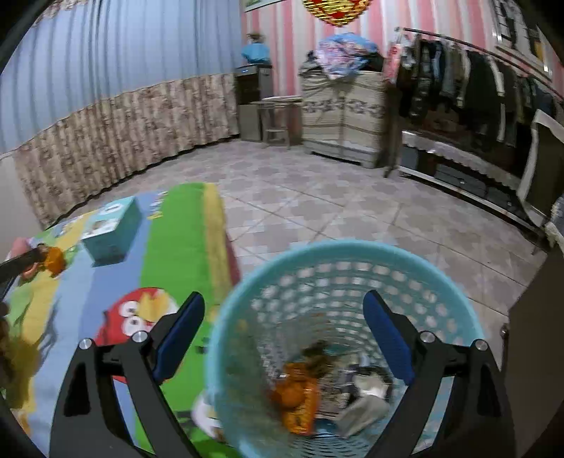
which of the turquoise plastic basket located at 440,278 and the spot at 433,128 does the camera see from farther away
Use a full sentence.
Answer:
Comparing how far the turquoise plastic basket located at 440,278 and the spot at 433,128 are from the camera, the farther is the spot at 433,128.
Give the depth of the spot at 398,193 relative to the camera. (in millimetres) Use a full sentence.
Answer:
In this image, the depth of the spot at 398,193 is roughly 1395 mm.
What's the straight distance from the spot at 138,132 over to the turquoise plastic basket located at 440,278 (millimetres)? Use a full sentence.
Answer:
The actual distance between the spot at 138,132 and the turquoise plastic basket located at 440,278 is close to 2625 mm.
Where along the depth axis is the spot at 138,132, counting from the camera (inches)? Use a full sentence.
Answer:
From the lens, the spot at 138,132 is about 70.8 in away.
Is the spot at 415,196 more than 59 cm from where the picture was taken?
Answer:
Yes.
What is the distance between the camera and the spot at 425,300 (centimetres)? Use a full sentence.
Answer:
From where the picture was taken, the spot at 425,300 is about 20.3 cm away.
